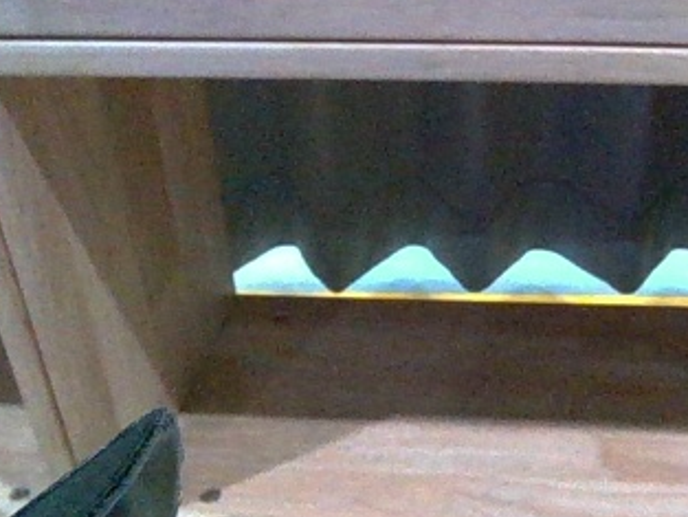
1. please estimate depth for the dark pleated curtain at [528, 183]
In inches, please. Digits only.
31.5
